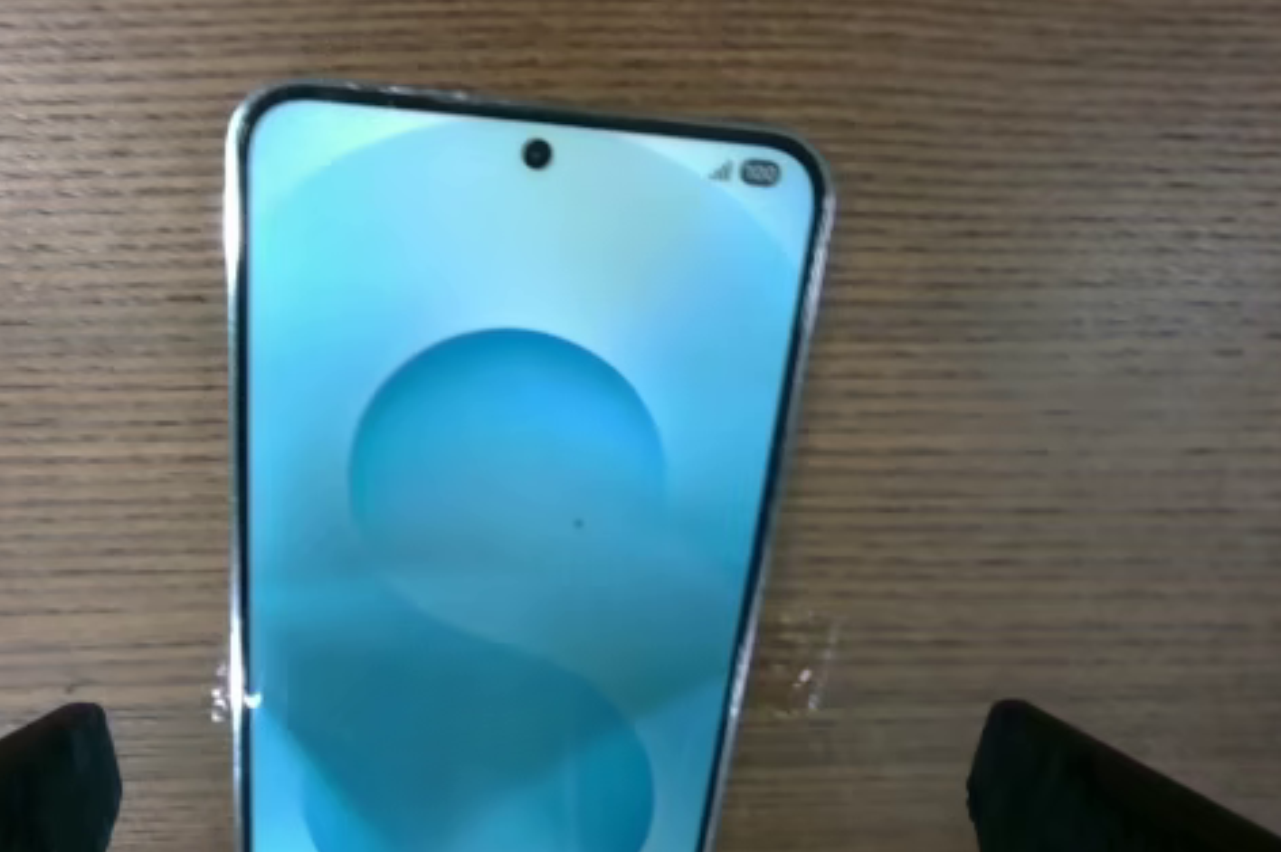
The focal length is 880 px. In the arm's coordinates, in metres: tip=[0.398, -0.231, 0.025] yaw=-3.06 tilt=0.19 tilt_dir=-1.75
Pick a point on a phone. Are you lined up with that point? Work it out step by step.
Phone: at (527, 272)
Going straight down, the gripper lands at: (532, 613)
Error right in the picture: about -0.001 m
Error up in the picture: about 0.048 m
Picture right, in the arm's axes = (cos(yaw), sin(yaw)) = (cos(-3.06), sin(-3.06)) = (-0.997, -0.082)
Picture up, in the arm's axes = (-sin(yaw), cos(yaw)) = (0.082, -0.997)
Move = error right * picture right + error up * picture up = -0.001 * (-0.997, -0.082) + 0.048 * (0.082, -0.997) = (0.005, -0.048) m
Target = tip + move = (0.398, -0.231) + (0.005, -0.048) = (0.403, -0.279) m
Length of the move = sqrt(0.005^2 + (-0.048)^2) = 0.048 m
Lined up (within 0.02 m)? 0.048 >= 0.02, so no
